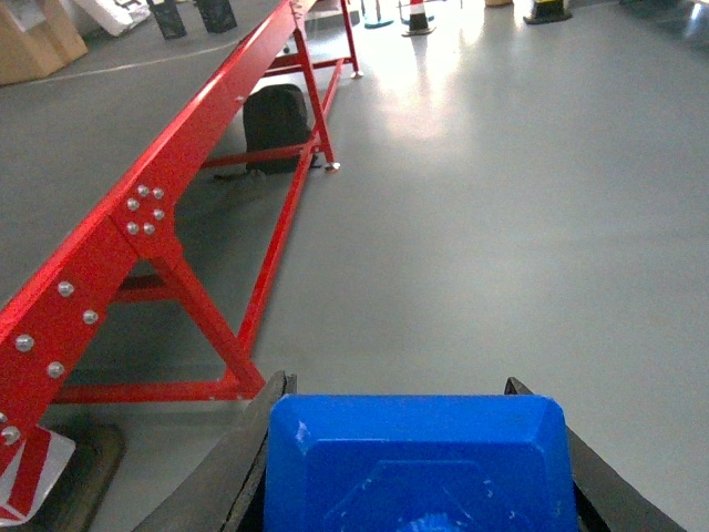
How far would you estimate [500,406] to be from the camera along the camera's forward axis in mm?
64

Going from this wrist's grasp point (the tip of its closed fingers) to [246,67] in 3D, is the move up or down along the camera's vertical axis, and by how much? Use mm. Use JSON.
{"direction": "up", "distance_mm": 615}

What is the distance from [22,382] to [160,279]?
0.414m

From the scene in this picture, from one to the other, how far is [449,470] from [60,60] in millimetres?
1955

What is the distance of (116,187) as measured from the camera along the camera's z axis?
0.727 meters

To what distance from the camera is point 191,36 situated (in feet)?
4.983

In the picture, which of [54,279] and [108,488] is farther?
[108,488]

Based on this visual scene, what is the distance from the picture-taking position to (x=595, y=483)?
0.066 meters

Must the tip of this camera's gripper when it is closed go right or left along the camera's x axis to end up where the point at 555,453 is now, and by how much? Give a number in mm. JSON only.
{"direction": "right", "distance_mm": 18}

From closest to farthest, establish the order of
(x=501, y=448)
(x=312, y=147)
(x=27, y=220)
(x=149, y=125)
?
(x=501, y=448) → (x=27, y=220) → (x=149, y=125) → (x=312, y=147)

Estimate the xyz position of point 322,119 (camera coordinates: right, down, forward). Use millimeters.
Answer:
(-202, -763, 2151)

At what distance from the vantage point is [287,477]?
0.062 m

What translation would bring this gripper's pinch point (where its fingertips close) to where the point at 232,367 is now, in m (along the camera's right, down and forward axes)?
(-0.332, 0.199, 0.988)

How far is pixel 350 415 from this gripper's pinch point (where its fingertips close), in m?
0.037

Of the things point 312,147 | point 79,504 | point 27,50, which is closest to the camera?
point 79,504

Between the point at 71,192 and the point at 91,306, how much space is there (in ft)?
0.836

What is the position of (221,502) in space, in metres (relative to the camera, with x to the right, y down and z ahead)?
(-0.019, 0.030, 0.060)

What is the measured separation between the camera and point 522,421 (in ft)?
0.206

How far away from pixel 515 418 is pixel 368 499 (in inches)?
0.93

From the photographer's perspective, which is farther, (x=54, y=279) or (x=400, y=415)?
(x=54, y=279)

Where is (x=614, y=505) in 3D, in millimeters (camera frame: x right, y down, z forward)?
(35, 33, 63)

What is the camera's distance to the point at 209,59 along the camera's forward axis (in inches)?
48.70

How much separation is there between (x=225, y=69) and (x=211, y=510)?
4.132 feet

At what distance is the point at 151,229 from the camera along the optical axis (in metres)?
0.759

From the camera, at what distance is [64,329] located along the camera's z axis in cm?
56.6
